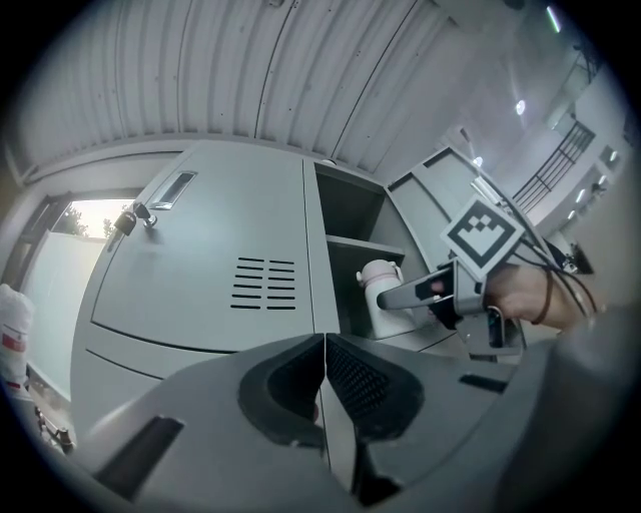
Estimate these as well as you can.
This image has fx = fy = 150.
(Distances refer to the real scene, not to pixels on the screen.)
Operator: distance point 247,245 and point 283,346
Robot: about 0.130 metres
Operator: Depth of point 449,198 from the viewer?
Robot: about 0.296 metres
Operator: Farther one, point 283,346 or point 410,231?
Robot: point 410,231
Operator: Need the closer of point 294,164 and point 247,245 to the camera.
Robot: point 247,245
